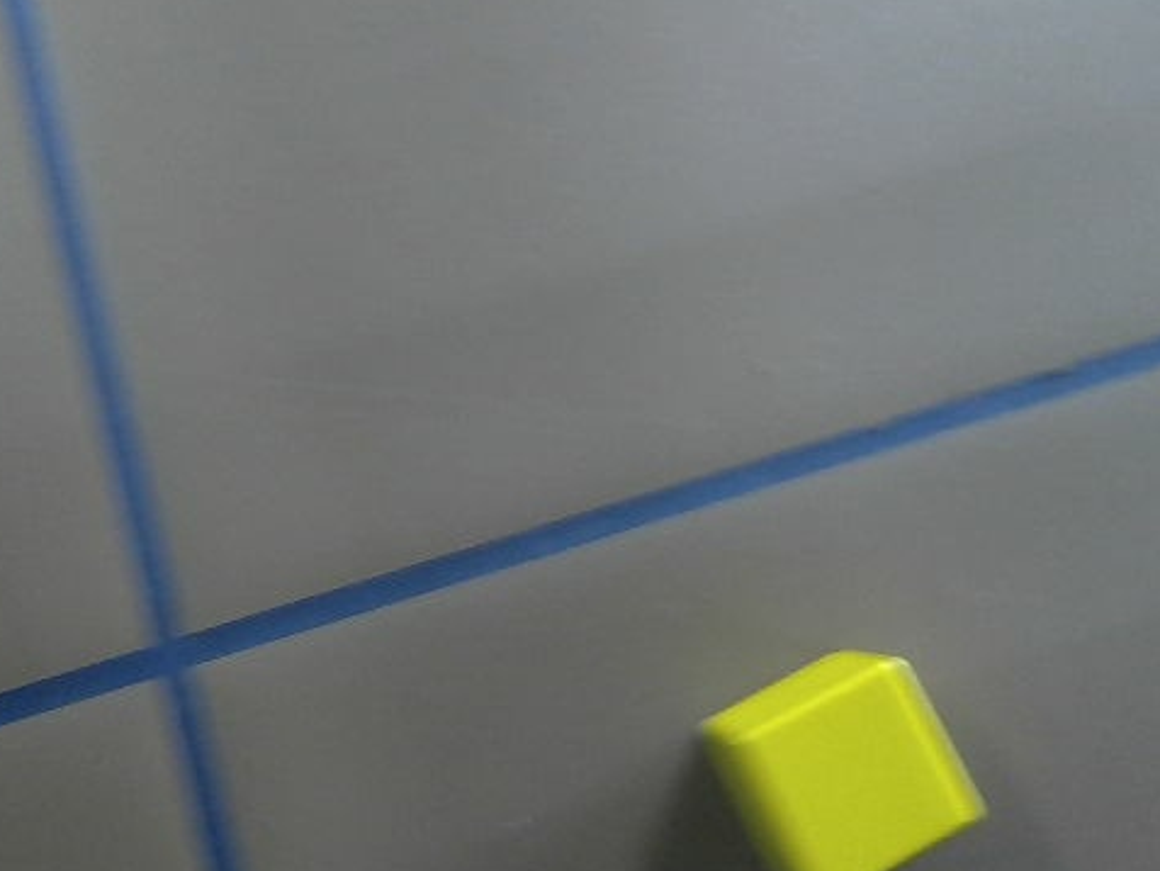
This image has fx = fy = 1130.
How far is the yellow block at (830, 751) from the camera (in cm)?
30.6
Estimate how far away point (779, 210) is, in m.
0.380
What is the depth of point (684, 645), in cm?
35.9
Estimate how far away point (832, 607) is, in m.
0.362
